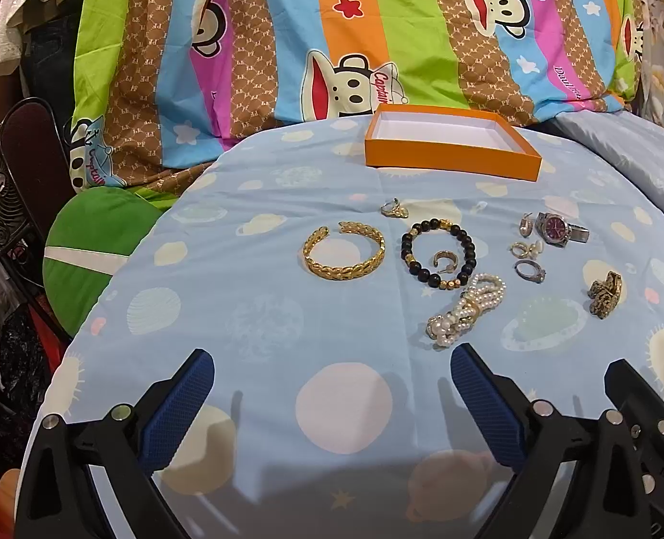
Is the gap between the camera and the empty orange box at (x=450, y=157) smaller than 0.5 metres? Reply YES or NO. YES
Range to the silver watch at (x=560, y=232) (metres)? approx. 0.190 metres
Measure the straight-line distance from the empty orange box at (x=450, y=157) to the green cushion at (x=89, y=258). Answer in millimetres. approx. 548 millimetres
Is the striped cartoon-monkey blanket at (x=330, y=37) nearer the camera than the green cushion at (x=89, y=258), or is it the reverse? the green cushion
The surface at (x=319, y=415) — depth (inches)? approx. 5.2 inches
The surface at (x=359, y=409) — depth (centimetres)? approx. 13.1 centimetres
